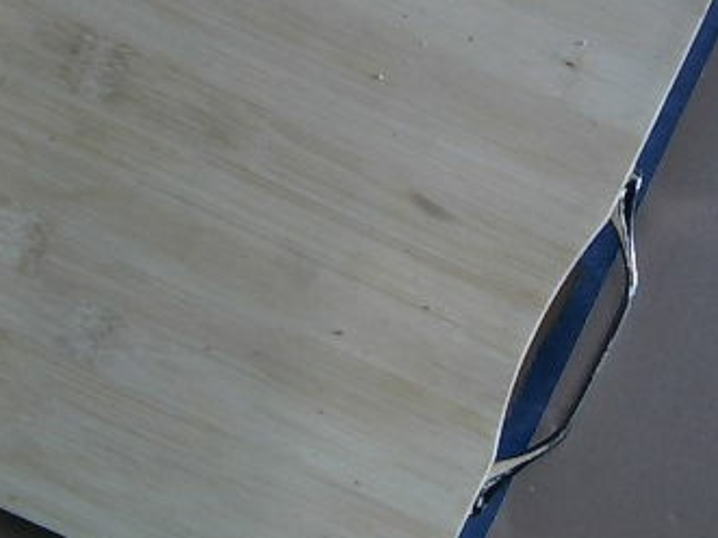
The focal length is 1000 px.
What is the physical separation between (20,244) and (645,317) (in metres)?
0.194

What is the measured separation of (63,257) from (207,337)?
0.050 m

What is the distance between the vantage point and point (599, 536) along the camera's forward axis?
327 millimetres

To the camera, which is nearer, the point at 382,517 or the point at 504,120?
the point at 504,120

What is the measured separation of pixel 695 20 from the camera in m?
0.285

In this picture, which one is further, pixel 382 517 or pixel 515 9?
pixel 382 517

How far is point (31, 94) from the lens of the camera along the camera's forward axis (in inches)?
11.95

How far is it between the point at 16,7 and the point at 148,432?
0.443ft

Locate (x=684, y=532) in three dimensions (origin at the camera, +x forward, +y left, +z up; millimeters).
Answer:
(325, -104, -84)

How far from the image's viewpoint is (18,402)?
0.321 m

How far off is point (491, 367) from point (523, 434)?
29 mm

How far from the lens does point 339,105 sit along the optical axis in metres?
0.297

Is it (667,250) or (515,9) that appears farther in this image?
(667,250)

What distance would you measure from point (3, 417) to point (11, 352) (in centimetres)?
2.1

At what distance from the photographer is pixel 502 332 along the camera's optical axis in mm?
305

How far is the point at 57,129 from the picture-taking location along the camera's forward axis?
0.305 meters

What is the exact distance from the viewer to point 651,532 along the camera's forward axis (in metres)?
0.326

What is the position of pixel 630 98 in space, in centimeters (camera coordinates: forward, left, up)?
(29.0, -8.0, 5.0)

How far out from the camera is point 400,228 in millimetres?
302

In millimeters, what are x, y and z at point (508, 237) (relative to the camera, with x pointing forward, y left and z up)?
(300, -45, 9)

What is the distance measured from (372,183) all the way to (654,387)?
0.110 m
